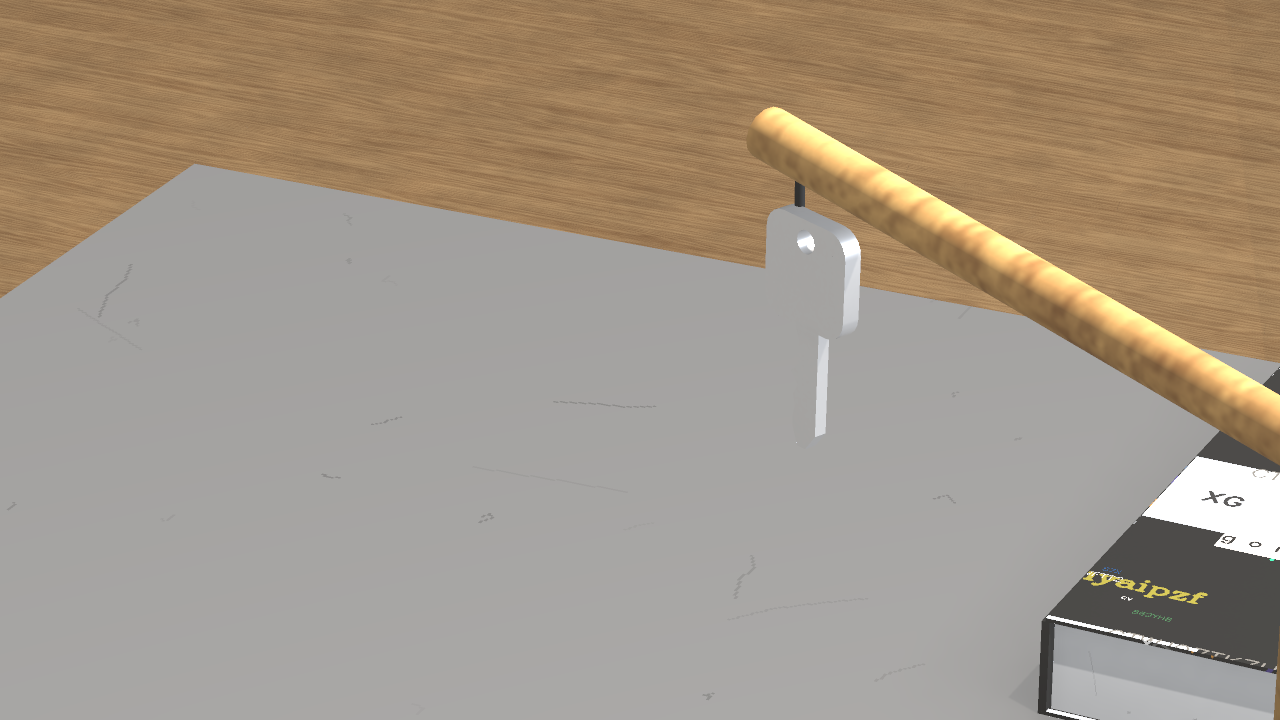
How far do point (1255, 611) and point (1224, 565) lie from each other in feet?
0.078

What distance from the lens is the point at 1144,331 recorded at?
28.56 inches

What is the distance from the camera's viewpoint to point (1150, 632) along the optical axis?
1.130 meters

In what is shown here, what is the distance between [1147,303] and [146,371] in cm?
226.9

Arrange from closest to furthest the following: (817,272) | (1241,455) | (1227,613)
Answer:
(817,272)
(1227,613)
(1241,455)

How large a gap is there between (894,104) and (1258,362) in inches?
100.96

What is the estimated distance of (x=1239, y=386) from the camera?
28.07 inches

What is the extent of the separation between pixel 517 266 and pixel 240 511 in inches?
6.66

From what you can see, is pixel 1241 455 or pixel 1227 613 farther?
pixel 1241 455

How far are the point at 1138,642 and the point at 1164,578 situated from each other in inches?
1.25

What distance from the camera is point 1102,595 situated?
1147 mm

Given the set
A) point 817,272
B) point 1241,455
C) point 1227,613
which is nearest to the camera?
point 817,272

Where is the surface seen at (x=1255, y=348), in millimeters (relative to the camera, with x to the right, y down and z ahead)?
(429, -8, 3463)

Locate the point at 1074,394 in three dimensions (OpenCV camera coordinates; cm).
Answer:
(11.4, 0.9, 130.8)

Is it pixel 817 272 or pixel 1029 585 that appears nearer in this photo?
pixel 817 272

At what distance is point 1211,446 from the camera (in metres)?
1.221

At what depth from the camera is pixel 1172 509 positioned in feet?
3.900

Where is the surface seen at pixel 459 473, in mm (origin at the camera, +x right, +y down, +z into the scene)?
(-46, 29, 1262)

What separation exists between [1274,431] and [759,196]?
3.008 meters

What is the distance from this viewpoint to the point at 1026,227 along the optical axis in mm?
3659

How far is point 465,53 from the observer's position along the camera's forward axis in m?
3.981

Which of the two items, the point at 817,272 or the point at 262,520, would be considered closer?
the point at 817,272

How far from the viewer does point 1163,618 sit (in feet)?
3.730
